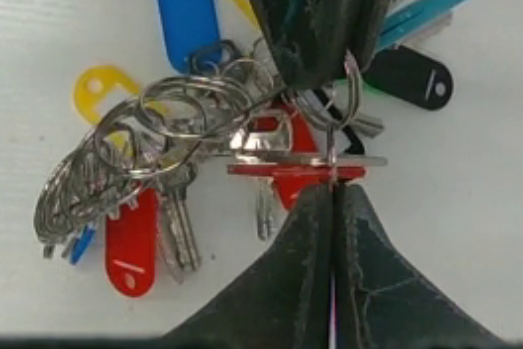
Q1. width of the red-tagged key located at [131, 232], in mm?
A1. Around 18 mm, I'd say.

Q2. Estimate the physical length of the red-tagged key located at [131, 232] from the picture. Answer in mm.
A2. Probably 34 mm.

Q3. What's the camera's distance to the red-tagged key located at [131, 232], in mm?
A3. The red-tagged key located at [131, 232] sits about 286 mm away.

